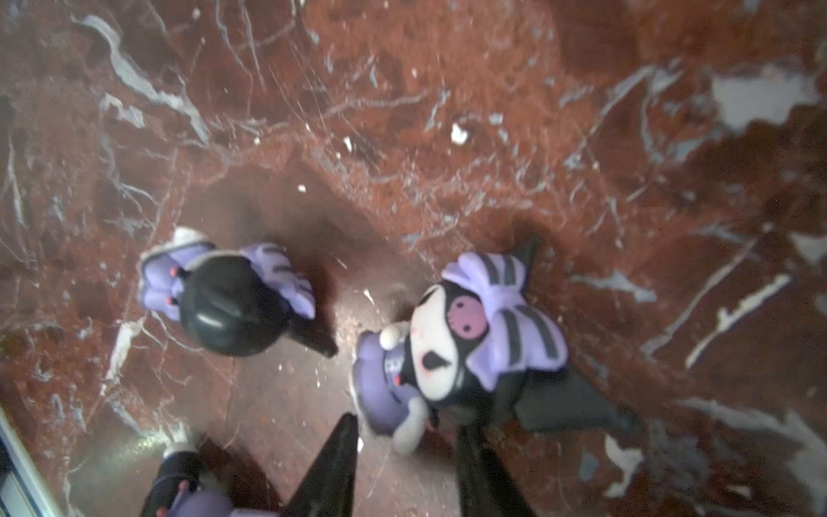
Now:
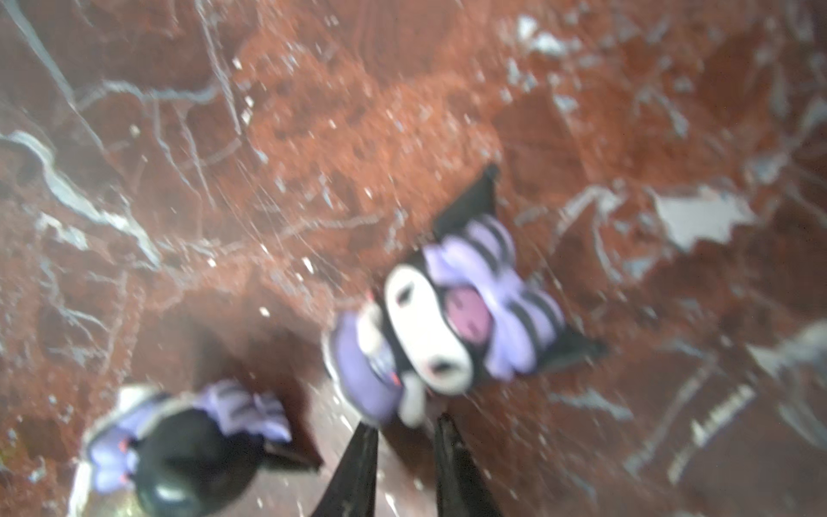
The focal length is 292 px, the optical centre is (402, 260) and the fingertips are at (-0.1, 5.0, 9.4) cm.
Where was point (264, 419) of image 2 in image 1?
[295, 289]
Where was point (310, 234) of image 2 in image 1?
[353, 113]
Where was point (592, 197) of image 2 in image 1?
[644, 76]
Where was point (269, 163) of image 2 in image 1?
[320, 43]
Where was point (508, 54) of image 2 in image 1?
out of view
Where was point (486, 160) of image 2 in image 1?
[537, 38]
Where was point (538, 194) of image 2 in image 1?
[587, 74]
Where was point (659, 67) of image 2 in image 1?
out of view
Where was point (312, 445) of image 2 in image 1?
[330, 332]
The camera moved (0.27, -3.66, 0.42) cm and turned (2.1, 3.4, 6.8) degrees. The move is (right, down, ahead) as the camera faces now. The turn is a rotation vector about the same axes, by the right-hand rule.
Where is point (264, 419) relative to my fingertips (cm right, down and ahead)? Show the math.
In image 1: (295, 289)
Lens distortion: small
With the camera's turn undone = (295, 289) rotated by (-2.1, -3.4, -6.8) degrees = (279, 315)
Parallax in y = 315 - 419 = -104 px
Pixels from centre = 315 - 260 = 55 px
Depth = (focal length * move down - pixels from centre * move ahead) / parallax = (292 * (-3.66) - 55 * 0.42) / (-104) = (-1068.72 - 23.1) / (-104) = -1091.82 / (-104) = 10.5 cm
Right of the camera: about -5.0 cm
Down from the camera: about 5.4 cm
Offset = (right, down, depth) - fingertips = (-5.0, 5.4, 10.5) - (-0.1, 5.0, 9.4) = (-4.9, 0.4, 1.1) cm
Would closing now pinch that exact spot? maybe
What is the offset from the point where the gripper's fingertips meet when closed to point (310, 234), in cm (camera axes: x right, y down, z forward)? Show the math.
In image 1: (353, 113)
Lens distortion: small
With the camera's turn undone = (353, 113) rotated by (-2.1, -3.4, -6.8) degrees = (320, 132)
Parallax in y = 132 - 234 = -102 px
Pixels from centre = 132 - 260 = -128 px
Depth = (focal length * move down - pixels from centre * move ahead) / parallax = (292 * (-3.66) - (-128) * 0.42) / (-102) = (-1068.72 - (-53.76)) / (-102) = -1014.96 / (-102) = 10.0 cm
Right of the camera = (x - centre x) * depth / focal length = (310 - 402) * 10.0 / 292 = -3.2 cm
Down from the camera = (y - centre y) * depth / focal length = (234 - 260) * 10.0 / 292 = -0.9 cm
Offset = (right, down, depth) - fingertips = (-3.2, -0.9, 10.0) - (-0.1, 5.0, 9.4) = (-3.1, -5.9, 0.6) cm
Would closing now pinch that exact spot? no
